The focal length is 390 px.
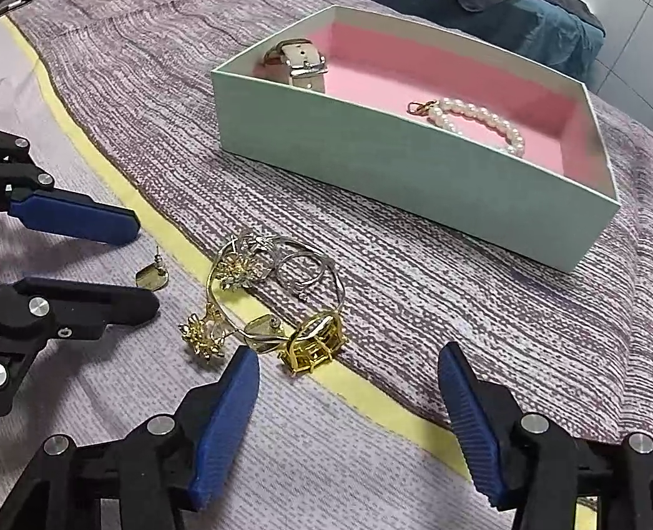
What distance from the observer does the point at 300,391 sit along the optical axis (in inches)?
4.83

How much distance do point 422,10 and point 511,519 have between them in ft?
3.008

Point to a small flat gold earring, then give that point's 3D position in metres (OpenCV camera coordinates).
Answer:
(153, 276), at (-0.070, 0.005, 0.144)

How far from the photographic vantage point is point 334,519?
95 millimetres

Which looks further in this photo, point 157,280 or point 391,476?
point 157,280

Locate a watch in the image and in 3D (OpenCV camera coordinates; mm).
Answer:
(301,63), at (-13, -94, 160)

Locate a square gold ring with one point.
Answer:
(314, 350)

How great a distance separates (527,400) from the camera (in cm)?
12.2

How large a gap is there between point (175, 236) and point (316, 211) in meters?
0.066

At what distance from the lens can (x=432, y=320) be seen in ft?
0.467

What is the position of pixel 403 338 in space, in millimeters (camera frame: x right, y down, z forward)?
(28, 27, 138)

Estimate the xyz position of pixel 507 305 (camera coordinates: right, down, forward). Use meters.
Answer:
(0.077, 0.018, 0.151)

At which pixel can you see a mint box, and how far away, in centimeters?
(382, 163), 16.4 centimeters

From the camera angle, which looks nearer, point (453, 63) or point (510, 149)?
point (510, 149)

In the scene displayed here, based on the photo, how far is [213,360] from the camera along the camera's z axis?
0.414 ft

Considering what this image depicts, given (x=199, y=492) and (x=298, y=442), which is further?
(x=298, y=442)

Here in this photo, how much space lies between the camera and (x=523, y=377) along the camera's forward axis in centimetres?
12.9

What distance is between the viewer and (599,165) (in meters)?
0.152

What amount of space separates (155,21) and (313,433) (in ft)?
1.270

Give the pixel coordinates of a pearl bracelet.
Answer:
(476,122)

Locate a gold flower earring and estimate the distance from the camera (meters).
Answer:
(205,337), 0.124 meters

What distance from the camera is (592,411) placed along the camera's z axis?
0.116m

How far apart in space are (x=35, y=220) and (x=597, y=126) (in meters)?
0.276
